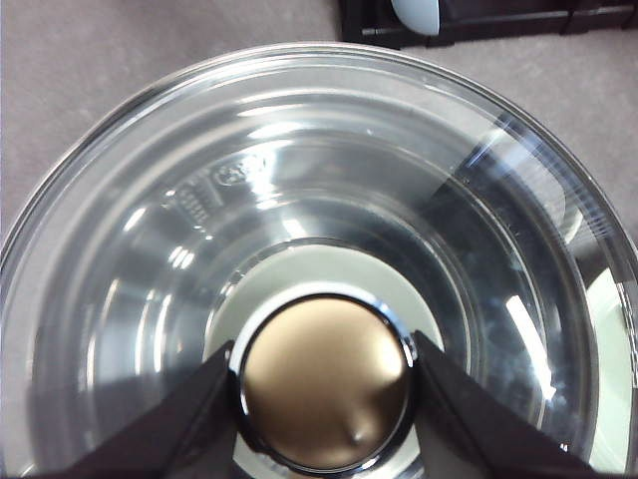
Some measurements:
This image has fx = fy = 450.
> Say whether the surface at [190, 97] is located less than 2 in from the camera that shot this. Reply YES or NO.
NO
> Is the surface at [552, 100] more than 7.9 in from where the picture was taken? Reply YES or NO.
YES
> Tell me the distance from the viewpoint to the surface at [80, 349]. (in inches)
Roughly 6.0 in.
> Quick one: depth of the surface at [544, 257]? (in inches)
Approximately 6.3 in.
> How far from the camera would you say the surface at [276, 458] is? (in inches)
Roughly 3.8 in.
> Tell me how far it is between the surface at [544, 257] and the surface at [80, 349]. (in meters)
About 0.163 m apart.
